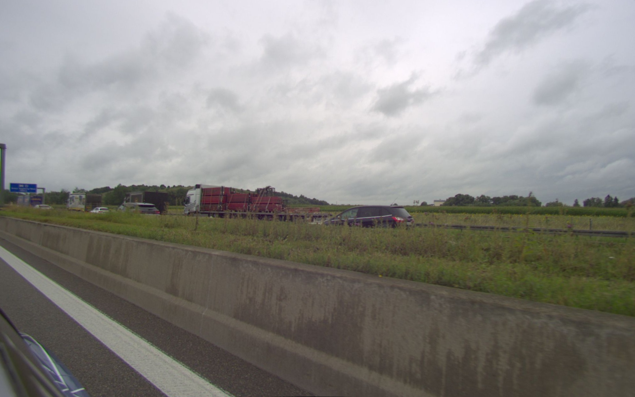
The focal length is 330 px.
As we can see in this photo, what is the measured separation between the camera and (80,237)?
23.1ft

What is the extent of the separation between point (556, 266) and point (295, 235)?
393 centimetres

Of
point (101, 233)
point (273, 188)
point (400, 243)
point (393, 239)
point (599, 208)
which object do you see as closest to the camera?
point (400, 243)

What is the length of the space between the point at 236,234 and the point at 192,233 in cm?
86

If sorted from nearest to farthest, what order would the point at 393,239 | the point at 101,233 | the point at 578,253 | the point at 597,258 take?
the point at 597,258
the point at 578,253
the point at 393,239
the point at 101,233

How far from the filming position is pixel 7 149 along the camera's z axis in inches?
1295

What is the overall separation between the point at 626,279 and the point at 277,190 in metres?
23.9

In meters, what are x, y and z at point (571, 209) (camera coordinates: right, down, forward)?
(59.61, 2.67, 75.82)

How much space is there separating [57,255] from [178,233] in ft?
11.6

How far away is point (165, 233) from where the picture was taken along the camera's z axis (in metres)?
6.91

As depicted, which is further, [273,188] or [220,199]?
[220,199]

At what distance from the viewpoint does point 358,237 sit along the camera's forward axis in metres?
4.99

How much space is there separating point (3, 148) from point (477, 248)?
4364 cm

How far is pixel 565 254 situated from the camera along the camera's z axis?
3301 millimetres

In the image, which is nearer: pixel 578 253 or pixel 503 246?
pixel 578 253

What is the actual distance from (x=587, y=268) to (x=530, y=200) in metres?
0.77

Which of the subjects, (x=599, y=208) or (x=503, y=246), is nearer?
(x=503, y=246)

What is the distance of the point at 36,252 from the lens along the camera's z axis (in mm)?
9470

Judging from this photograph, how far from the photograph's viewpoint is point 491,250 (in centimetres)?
388

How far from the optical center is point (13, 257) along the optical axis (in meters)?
9.38

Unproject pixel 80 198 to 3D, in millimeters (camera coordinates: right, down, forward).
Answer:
(-42272, 304, 60171)

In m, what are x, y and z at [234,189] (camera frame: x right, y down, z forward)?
(-6.71, -0.65, 28.41)

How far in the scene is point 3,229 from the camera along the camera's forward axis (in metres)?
14.8
